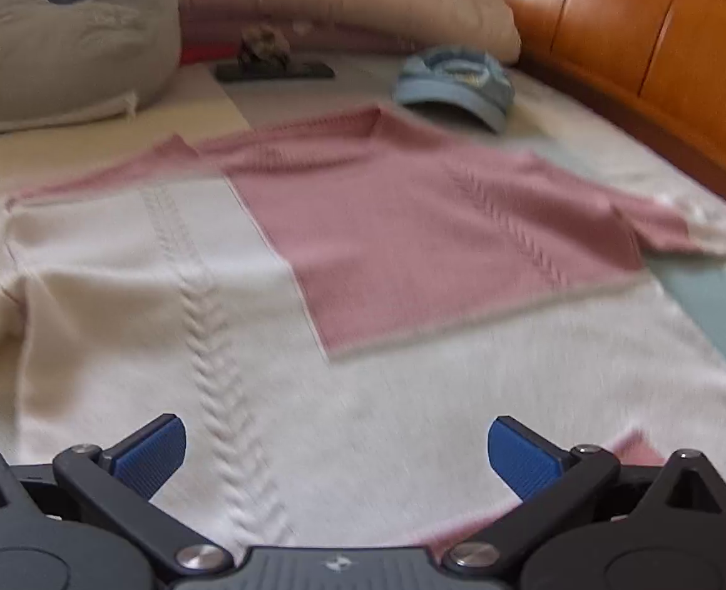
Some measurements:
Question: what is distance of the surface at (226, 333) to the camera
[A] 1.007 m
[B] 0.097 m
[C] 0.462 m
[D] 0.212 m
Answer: D

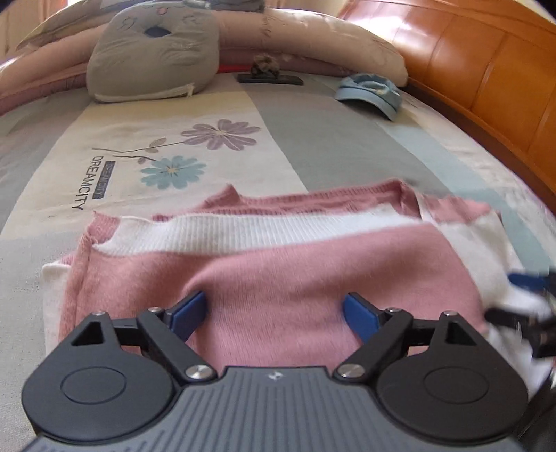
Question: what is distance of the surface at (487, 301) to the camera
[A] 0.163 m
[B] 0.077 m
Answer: A

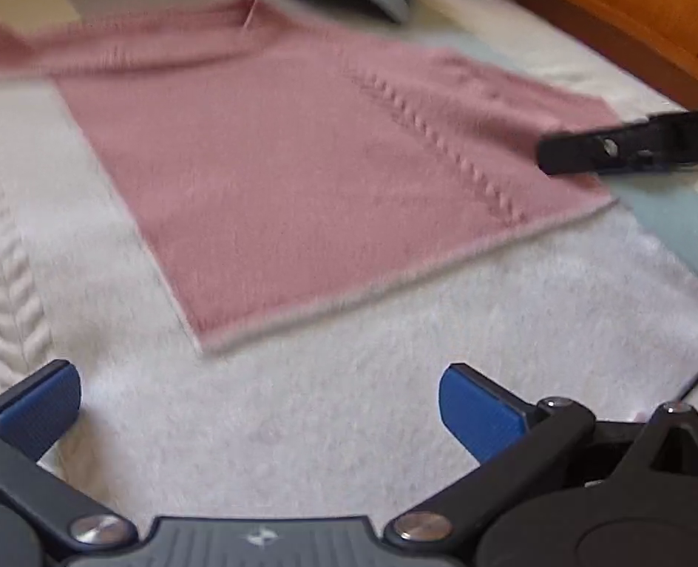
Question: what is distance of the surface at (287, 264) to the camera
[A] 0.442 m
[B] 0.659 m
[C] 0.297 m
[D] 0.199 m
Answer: D

